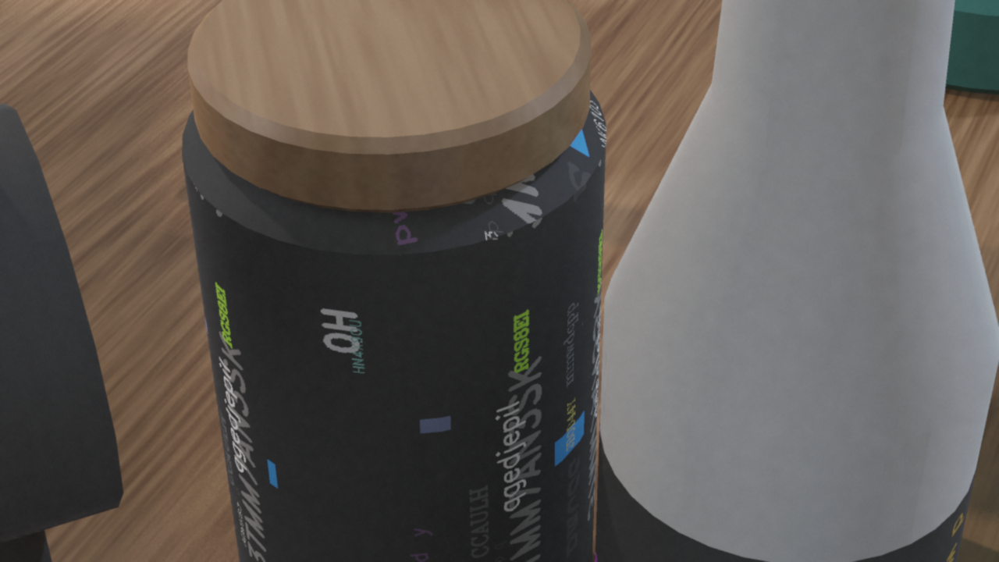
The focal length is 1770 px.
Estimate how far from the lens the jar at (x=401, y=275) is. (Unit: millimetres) 298 mm
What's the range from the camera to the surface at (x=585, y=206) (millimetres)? 314 mm
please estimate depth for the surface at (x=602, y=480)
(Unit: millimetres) 285 mm
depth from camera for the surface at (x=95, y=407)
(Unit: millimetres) 244 mm
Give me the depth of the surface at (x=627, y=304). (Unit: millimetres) 262 mm
